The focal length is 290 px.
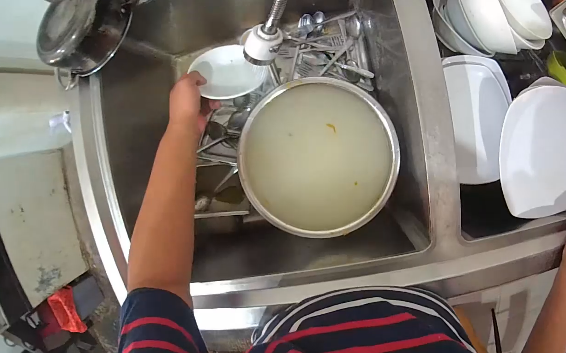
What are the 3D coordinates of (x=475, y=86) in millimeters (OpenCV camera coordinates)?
(336, -177, 411)

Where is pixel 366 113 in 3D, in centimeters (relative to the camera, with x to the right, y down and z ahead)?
(13.3, -10.6, 44.3)

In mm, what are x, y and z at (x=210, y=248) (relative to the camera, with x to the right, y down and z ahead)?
(-177, 167, 649)

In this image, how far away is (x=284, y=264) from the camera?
1.877 ft

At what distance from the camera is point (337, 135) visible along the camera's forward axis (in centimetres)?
46.4

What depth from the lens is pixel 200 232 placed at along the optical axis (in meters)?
0.657

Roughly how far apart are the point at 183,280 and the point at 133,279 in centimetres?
7.2

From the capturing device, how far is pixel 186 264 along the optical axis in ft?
1.219

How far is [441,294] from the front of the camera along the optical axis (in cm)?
34.7

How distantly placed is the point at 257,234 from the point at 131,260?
313mm

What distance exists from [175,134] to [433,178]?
373 millimetres

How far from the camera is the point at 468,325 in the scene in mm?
1058

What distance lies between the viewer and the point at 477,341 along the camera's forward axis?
898 mm

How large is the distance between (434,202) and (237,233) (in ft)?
1.395

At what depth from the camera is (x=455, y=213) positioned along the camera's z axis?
35.0 cm

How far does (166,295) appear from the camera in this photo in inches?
12.50
